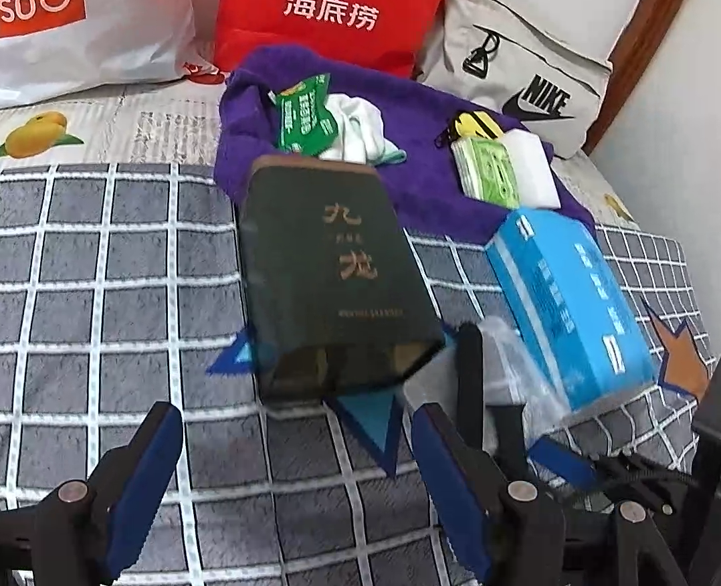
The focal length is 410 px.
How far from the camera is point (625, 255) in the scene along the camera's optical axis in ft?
1.43

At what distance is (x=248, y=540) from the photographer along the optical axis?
0.15 metres

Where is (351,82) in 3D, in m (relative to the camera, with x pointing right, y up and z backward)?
(-0.003, 0.223, -0.397)

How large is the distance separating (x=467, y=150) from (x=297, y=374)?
0.26 metres

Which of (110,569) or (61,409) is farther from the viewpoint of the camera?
(61,409)

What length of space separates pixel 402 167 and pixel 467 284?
0.403 ft

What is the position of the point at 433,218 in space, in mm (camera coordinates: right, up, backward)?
(56, 56, -304)

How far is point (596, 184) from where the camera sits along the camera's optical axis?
1.873ft

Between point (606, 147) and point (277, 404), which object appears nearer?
point (277, 404)

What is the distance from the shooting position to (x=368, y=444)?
0.20 metres

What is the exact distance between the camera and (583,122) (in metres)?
0.52

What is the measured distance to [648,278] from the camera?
43.9 cm

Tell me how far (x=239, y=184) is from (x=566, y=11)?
0.69 metres

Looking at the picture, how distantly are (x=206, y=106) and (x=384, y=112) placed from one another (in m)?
0.18

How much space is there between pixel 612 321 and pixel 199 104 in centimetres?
38.2

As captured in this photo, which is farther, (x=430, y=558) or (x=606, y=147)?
(x=606, y=147)

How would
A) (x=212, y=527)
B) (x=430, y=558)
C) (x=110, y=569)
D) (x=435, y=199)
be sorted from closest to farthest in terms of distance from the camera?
(x=110, y=569), (x=212, y=527), (x=430, y=558), (x=435, y=199)

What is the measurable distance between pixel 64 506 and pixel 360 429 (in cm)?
16.6

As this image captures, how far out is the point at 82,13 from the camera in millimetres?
207

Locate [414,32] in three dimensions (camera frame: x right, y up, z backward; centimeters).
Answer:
(7.0, 28.4, -38.5)

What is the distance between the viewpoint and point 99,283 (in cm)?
19.5

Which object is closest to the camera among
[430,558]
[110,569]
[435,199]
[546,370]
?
[110,569]

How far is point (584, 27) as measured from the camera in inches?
21.99
